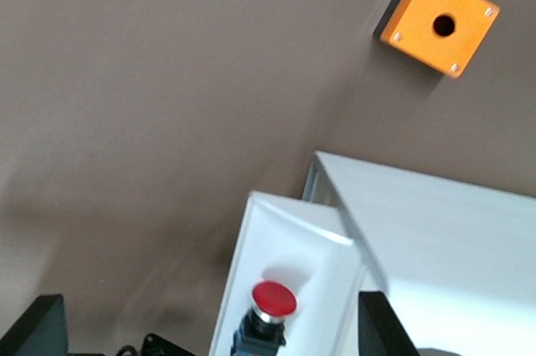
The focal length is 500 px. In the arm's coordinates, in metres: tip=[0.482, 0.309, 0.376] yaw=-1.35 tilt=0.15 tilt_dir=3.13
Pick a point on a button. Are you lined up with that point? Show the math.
Button: at (272, 301)
Where the gripper would land: (242, 84)
Offset right in the image ≈ 0.027 m
Offset up in the image ≈ -0.138 m
Image right, in the arm's axes = (cos(yaw), sin(yaw)) = (cos(-1.35), sin(-1.35)) = (0.219, -0.976)
Image up, in the arm's axes = (-sin(yaw), cos(yaw)) = (0.976, 0.219)
Move = offset right × image right + offset up × image up = 0.027 × (0.219, -0.976) + (-0.138) × (0.976, 0.219) = (-0.129, -0.057) m
Target = tip + move = (0.482, 0.309) + (-0.129, -0.057) = (0.353, 0.252) m
Length of the move = √((-0.129)² + (-0.057)²) = 0.141 m
Lined up (within 0.02 m)? 0.141 ≥ 0.02, so no
